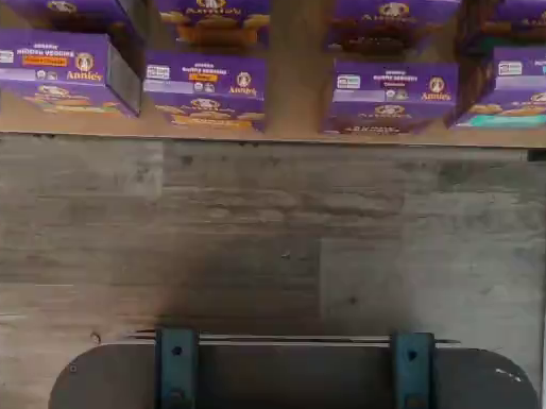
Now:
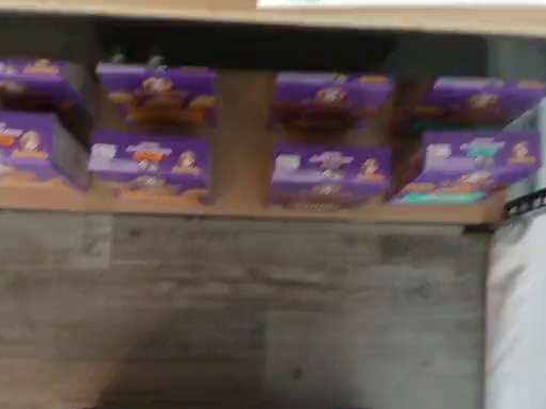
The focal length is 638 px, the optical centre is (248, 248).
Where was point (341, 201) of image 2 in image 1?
[403, 124]
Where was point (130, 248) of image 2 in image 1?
[182, 174]
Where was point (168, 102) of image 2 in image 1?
[222, 20]
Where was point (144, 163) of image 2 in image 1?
[200, 85]
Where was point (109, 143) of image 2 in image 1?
[162, 65]
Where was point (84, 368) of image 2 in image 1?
[140, 293]
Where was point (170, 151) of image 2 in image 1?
[225, 72]
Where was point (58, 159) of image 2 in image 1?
[112, 82]
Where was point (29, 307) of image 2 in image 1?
[85, 233]
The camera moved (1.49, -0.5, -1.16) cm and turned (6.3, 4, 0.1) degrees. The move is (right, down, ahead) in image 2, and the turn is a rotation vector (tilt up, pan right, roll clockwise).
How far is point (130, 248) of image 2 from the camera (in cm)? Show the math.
Same point in image 1: (182, 174)
Lens distortion: small
Without the rotation = (182, 174) rotated by (-6.3, -4, -0.1) degrees = (137, 244)
Disparity in x = 137 - 130 = 7 px, too small to triangulate
Estimated depth ≈ 101.7 cm
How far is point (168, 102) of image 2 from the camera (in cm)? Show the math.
Same point in image 1: (222, 20)
Lens distortion: small
Without the rotation = (222, 20) rotated by (-6.3, -4, -0.1) degrees = (178, 96)
Disparity in x = 178 - 168 = 10 px
Pixels from centre = 178 - 248 = -70 px
Depth = (focal length × move right - pixels from centre × move ahead) / disparity = (638 × 1.49 - (-70) × (-1.16)) / 10 = (950.62 - 81.2) / 10 = 869.42 / 10 = 86.9 cm
